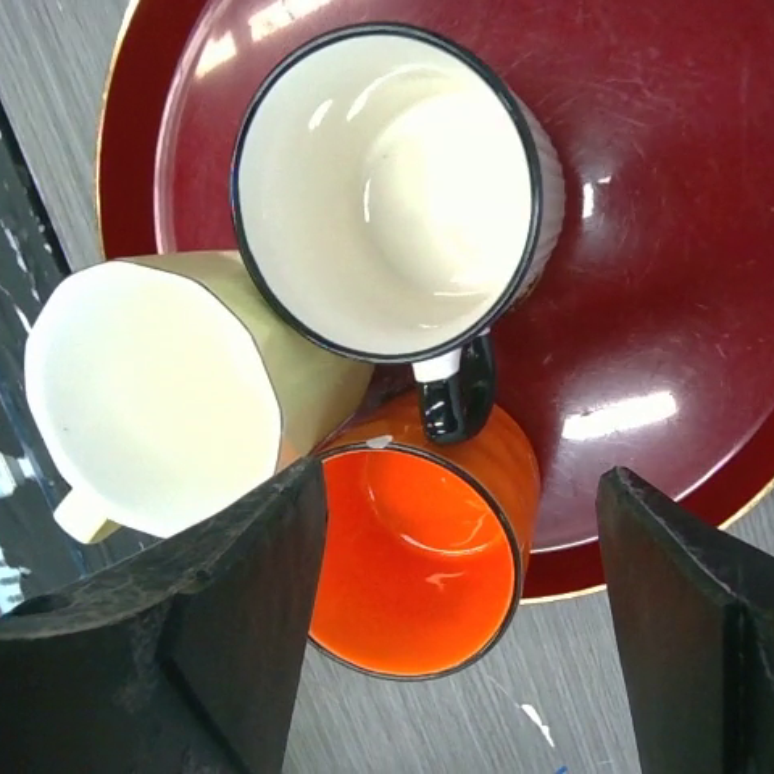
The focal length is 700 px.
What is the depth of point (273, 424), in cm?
19.2
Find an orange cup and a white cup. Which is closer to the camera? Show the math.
Orange cup: at (432, 507), depth ≈ 30.3 cm
White cup: at (399, 173), depth ≈ 18.6 cm
Compare the depths: 18.6 < 30.3
Answer: white cup
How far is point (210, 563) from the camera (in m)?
0.09
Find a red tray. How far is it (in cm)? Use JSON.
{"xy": [679, 345], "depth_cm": 27.5}
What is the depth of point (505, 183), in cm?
18.1
